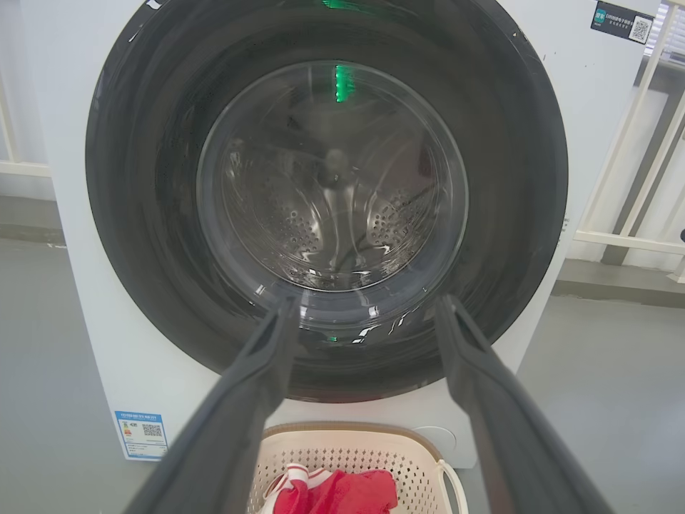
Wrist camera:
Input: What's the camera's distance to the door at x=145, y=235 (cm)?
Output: about 36.8 centimeters
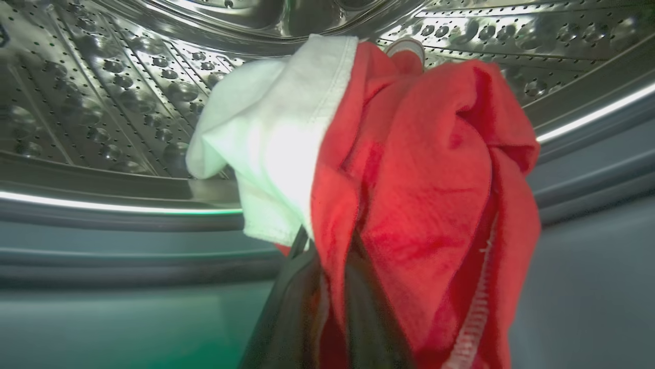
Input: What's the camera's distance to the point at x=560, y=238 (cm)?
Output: about 21.7 centimeters
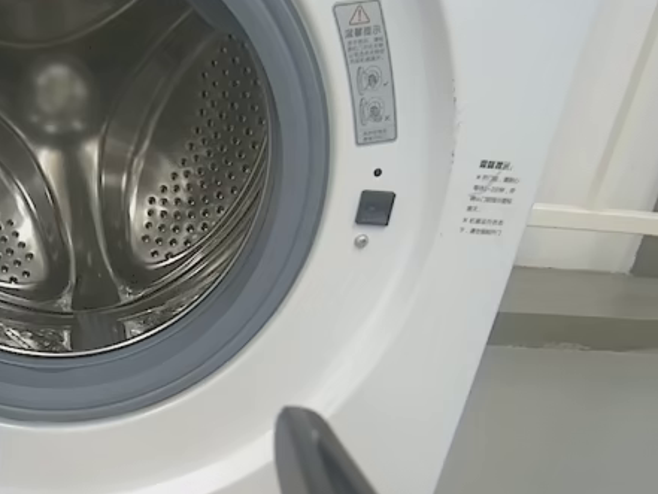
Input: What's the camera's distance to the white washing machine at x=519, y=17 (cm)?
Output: about 44.0 centimeters
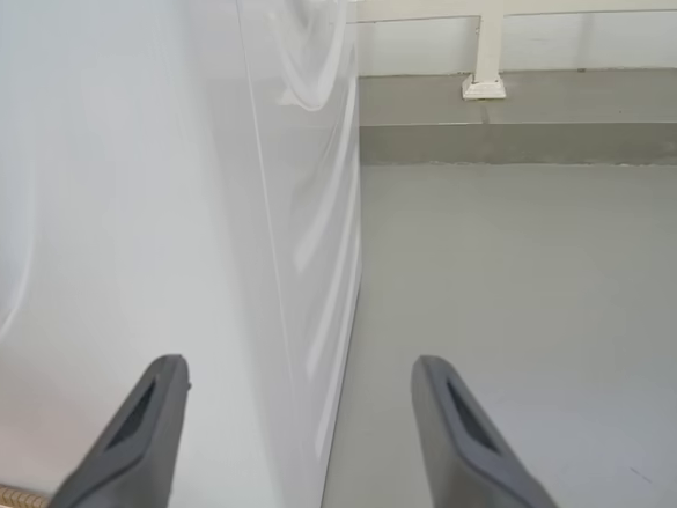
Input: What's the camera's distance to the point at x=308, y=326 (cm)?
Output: about 37.8 centimeters
